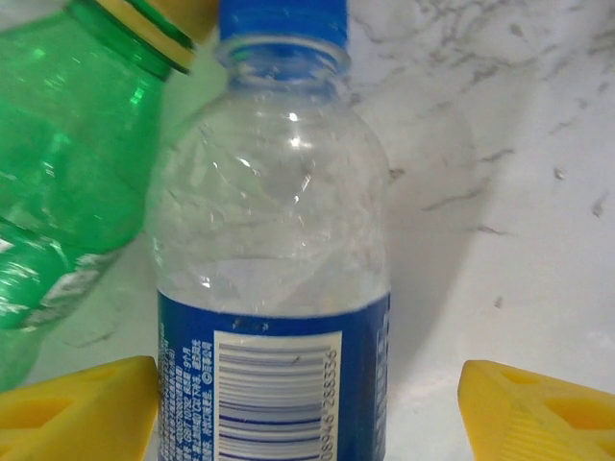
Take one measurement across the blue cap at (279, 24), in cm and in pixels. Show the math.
Physical size ≈ 2.9 cm
Edges: (219, 24), (347, 24)
Size in the image = 347 − 219 = 128 px
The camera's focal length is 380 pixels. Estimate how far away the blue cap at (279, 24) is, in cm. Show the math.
Depth = focal length × physical size ÷ size in the image = 380 × 2.9 ÷ 128 = 8.6 cm
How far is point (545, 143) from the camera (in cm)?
10.4
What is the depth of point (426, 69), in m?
0.107
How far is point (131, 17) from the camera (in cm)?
8.0
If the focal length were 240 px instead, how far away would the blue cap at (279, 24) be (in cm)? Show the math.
Depth = focal length × physical size ÷ size in the image = 240 × 2.9 ÷ 128 = 5.4 cm
